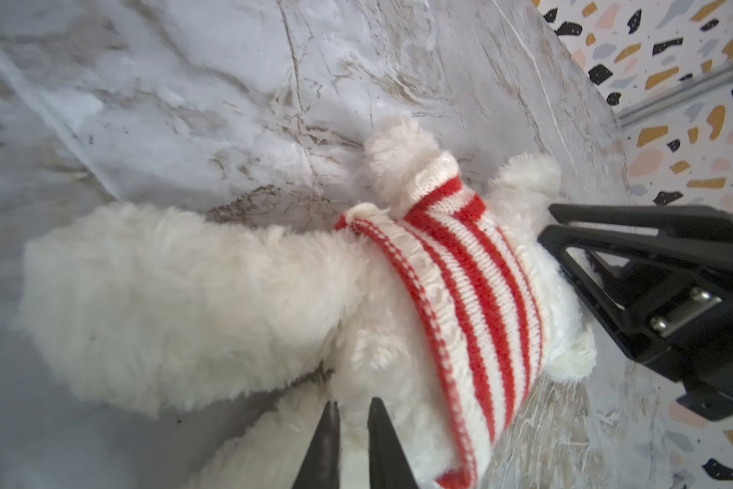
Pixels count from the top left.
Would translating the red-and-white striped knit sweater at 450,252 in the image's +x direction increase its horizontal distance from the gripper?
Answer:
yes
The fluffy cream teddy bear: which way does the red-and-white striped knit sweater at 450,252 have to move to get there, right or left?
Answer:
left
Does the gripper overshoot the red-and-white striped knit sweater at 450,252 with its fingertips when it advances 2 cm in its pointing direction?
Answer:
no
